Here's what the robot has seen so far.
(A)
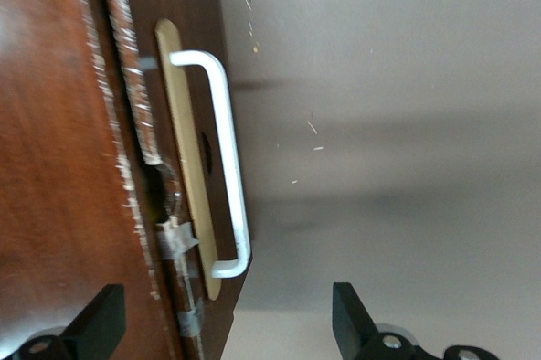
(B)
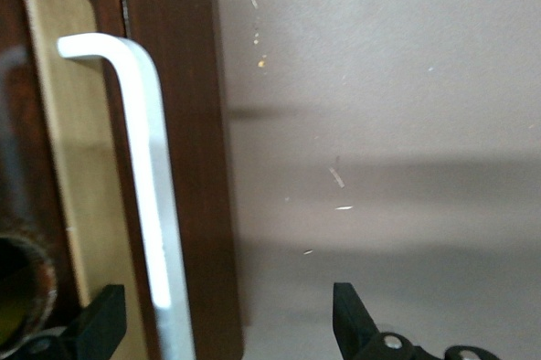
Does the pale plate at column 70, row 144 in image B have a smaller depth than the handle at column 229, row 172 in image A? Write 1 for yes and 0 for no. 1
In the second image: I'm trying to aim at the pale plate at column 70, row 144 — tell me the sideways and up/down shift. Left by 5.3cm, up by 7.0cm
